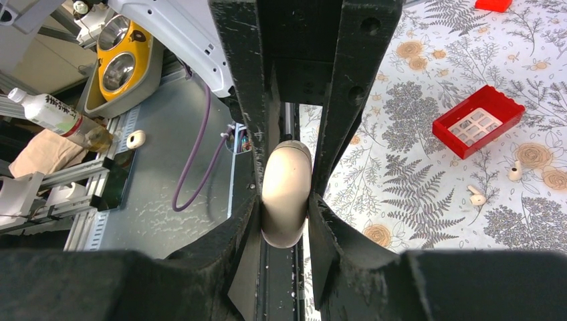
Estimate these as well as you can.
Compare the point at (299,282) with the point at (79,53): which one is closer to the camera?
the point at (299,282)
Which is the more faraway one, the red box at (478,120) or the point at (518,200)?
the red box at (478,120)
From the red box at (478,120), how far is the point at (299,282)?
0.368 metres
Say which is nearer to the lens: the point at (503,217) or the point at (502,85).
the point at (503,217)
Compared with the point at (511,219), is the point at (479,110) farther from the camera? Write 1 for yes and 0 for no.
1
